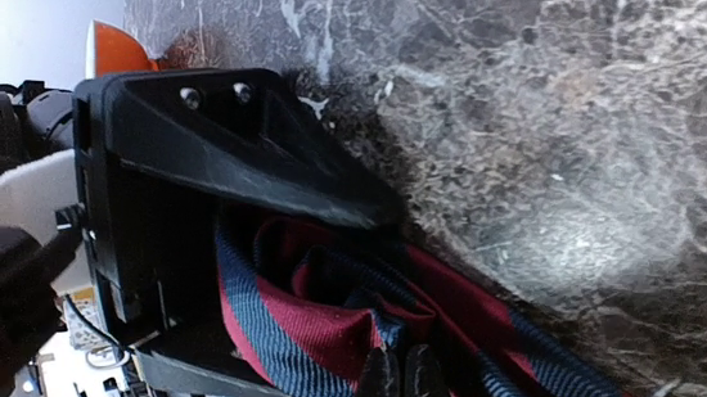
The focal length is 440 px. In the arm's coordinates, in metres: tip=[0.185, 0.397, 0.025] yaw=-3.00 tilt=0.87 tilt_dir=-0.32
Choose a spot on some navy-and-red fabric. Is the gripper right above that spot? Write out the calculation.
Navy-and-red fabric: at (509, 386)
Where the gripper would land: (446, 340)
Gap right in the picture: about 0.024 m
Gap up in the picture: about 0.002 m
Picture right, in the arm's axes = (cos(yaw), sin(yaw)) = (cos(-3.00), sin(-3.00)) = (-0.990, -0.141)
Picture up, in the arm's axes = (-sin(yaw), cos(yaw)) = (0.141, -0.990)
Move = gap right * picture right + gap up * picture up = 0.024 * (-0.990, -0.141) + 0.002 * (0.141, -0.990) = (-0.023, -0.005) m
Goal = tip + move = (0.185, 0.397) + (-0.023, -0.005) = (0.162, 0.392) m
Length of the move = sqrt((-0.023)^2 + (-0.005)^2) = 0.024 m
Lined up (within 0.02 m)? 0.024 >= 0.02, so no
